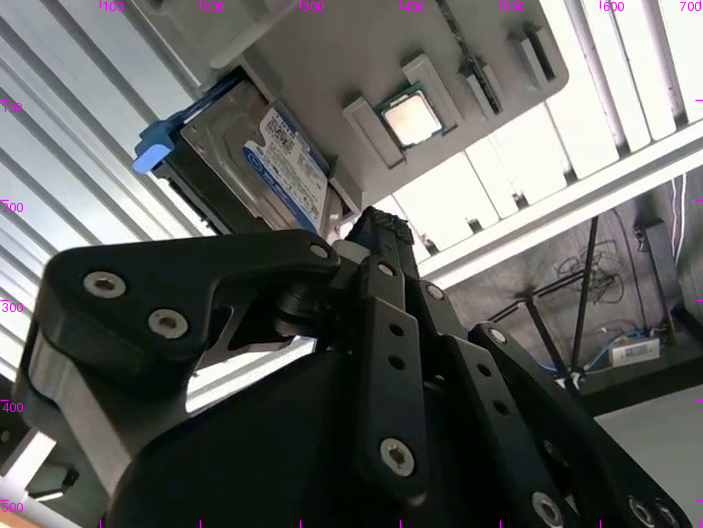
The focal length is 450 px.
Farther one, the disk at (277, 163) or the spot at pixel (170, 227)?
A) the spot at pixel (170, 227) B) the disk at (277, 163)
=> A
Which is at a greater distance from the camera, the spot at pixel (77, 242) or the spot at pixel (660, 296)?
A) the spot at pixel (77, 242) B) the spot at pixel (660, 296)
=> B
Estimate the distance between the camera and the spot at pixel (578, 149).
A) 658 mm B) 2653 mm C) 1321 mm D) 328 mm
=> D
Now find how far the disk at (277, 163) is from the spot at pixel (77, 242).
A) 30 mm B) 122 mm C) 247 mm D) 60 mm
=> C
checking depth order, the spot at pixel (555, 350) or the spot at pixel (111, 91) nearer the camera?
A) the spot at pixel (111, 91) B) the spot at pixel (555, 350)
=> A
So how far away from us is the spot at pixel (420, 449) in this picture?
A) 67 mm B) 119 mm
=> A
